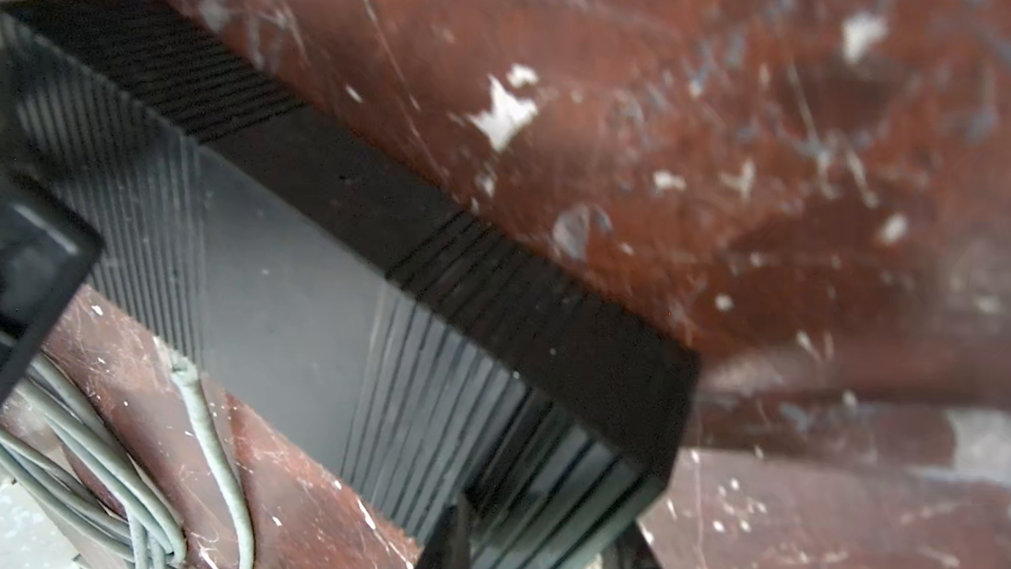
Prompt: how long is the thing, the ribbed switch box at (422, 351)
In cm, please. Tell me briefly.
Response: Roughly 13.7 centimeters.

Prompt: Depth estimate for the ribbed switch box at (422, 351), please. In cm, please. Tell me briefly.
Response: The camera is 8.0 centimeters from the ribbed switch box at (422, 351).

